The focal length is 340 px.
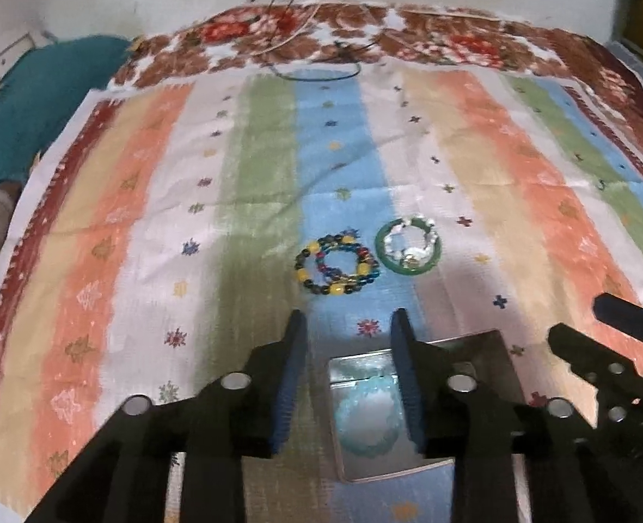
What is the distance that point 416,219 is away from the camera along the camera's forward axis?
1.246 ft

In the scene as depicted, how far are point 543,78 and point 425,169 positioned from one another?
62.1 centimetres

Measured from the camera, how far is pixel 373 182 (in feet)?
1.378

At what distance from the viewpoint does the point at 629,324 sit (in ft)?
0.419

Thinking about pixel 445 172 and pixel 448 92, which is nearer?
pixel 445 172

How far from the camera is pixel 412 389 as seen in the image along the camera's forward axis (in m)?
0.082

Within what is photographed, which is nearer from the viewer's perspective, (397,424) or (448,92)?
(397,424)

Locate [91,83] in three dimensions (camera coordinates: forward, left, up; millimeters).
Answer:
(600, 587, 424)

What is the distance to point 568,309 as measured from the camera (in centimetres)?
30.2

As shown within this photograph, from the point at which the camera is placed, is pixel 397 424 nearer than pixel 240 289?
Yes

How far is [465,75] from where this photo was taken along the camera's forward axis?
0.628m

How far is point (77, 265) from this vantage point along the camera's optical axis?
355mm

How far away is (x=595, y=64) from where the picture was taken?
0.670 metres

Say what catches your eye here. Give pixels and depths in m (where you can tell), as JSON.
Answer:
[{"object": "pale blue bead bracelet", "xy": [369, 418]}, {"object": "metal tin", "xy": [483, 342], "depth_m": 0.244}, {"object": "floral blanket", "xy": [451, 42], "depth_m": 0.699}, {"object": "striped cloth", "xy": [505, 183], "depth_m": 0.418}, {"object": "multicoloured bead bracelet", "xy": [336, 263]}, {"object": "teal pillow", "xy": [16, 119]}]

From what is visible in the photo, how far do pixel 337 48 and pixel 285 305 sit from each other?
662mm

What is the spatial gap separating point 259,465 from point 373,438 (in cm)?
9.6

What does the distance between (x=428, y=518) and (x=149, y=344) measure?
296 millimetres

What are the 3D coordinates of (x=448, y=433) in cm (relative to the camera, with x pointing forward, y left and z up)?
(6.5, -2.8, -4.0)
